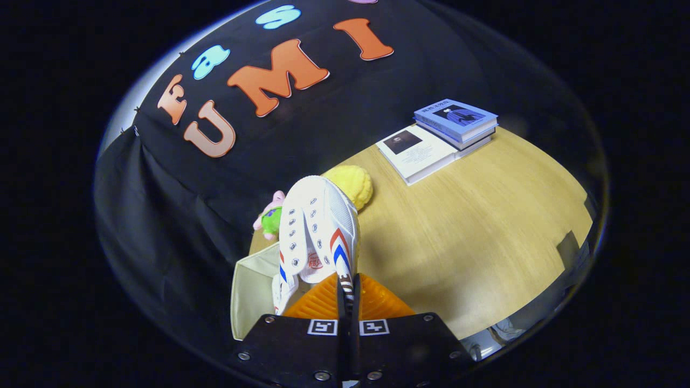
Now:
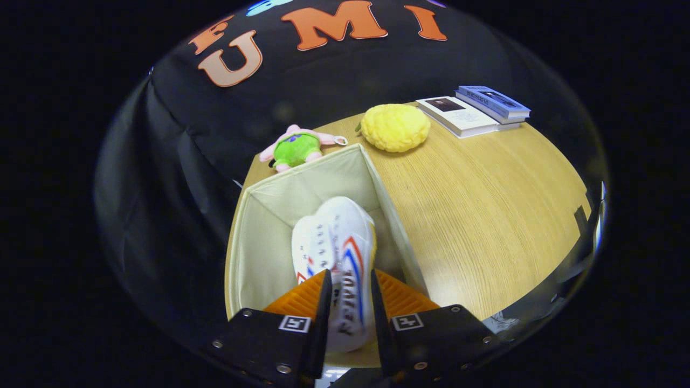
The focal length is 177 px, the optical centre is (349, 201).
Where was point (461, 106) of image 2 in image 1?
[419, 139]
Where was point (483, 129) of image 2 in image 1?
[437, 165]
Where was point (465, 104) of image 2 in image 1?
[424, 132]
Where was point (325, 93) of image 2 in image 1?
[297, 155]
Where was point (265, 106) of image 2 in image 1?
[255, 173]
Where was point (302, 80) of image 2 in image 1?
[275, 147]
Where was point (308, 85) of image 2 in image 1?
[281, 151]
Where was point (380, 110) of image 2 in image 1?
[327, 177]
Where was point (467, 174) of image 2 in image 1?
[404, 230]
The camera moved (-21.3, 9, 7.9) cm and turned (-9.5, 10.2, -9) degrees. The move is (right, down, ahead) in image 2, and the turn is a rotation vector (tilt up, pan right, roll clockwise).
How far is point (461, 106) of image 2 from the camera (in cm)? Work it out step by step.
Match in image 1: (419, 139)
Lens distortion: too large to triangulate
Depth by eye ≈ 43.9 cm
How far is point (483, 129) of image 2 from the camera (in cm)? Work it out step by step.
Match in image 1: (437, 165)
Lens distortion: too large to triangulate
Depth by eye ≈ 37.0 cm
